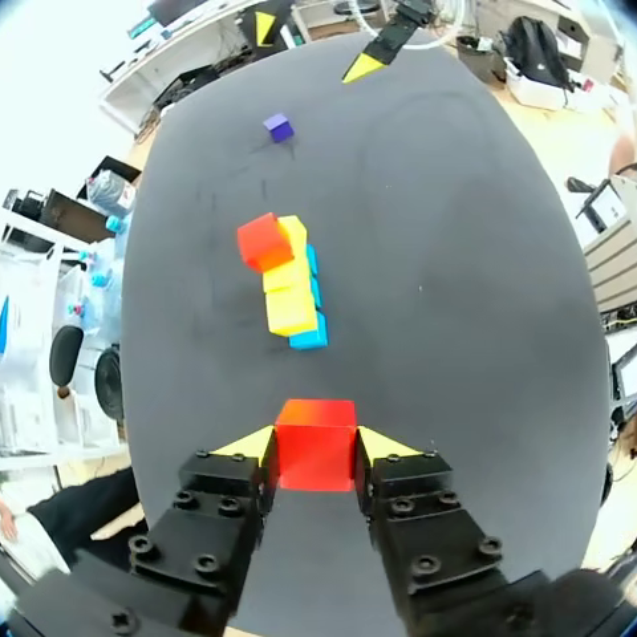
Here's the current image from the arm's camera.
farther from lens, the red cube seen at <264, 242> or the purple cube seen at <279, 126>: The purple cube
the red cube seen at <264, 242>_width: 3.5 centimetres
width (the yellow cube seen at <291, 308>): 3.6 centimetres
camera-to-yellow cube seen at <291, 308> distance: 20.8 centimetres
